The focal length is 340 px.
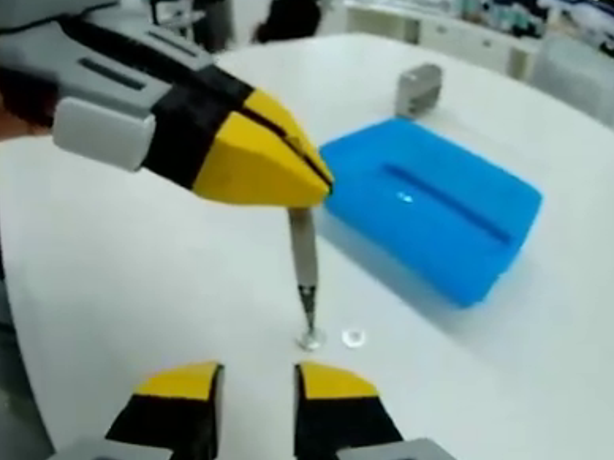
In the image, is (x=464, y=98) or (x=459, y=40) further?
(x=459, y=40)

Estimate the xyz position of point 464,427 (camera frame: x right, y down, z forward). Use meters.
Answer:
(0.094, 0.114, 0.152)

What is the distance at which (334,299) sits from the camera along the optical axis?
8.59 inches

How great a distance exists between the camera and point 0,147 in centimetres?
36.3

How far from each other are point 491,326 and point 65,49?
27.8 centimetres

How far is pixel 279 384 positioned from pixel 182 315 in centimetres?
7.7

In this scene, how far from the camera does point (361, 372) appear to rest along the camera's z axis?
18.0 centimetres

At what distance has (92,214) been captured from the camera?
26.3cm

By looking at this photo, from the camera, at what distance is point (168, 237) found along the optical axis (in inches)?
9.81

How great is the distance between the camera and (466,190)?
0.288m

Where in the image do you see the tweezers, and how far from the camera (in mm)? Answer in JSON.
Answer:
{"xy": [303, 267], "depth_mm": 144}

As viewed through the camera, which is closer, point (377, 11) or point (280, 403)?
point (280, 403)

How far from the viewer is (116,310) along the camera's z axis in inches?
7.58

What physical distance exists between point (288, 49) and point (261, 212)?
668mm

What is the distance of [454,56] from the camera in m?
2.276

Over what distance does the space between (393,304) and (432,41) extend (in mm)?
2853

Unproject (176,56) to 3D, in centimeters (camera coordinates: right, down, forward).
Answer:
(-5.0, -6.9, 11.1)
